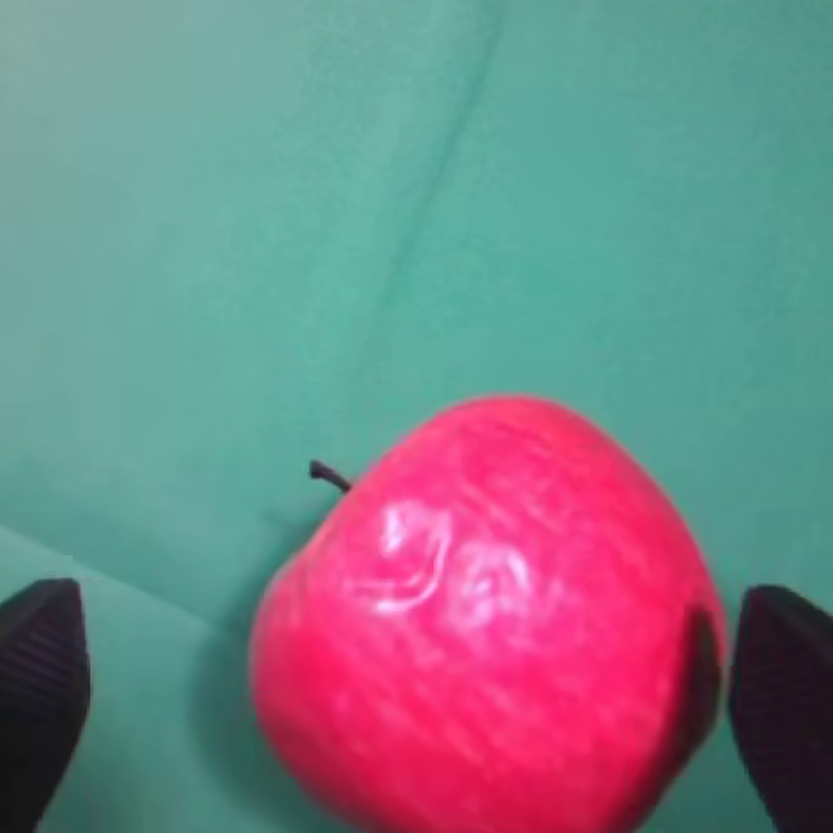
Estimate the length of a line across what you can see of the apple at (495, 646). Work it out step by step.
True size: about 6.3 cm
Edge pixels: (334, 509), (665, 790)
Apparent size = sqrt((665 - 334)^2 + (790 - 509)^2) = 434 px
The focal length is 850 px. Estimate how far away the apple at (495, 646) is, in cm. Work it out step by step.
Depth = focal length * true size / apparent size = 850 * 6.3 / 434 = 12.3 cm
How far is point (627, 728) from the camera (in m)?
0.119
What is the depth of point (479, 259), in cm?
20.1
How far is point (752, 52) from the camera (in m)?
0.207
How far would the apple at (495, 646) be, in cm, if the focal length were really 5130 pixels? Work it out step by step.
Depth = focal length * true size / apparent size = 5130 * 6.3 / 434 = 74.5 cm
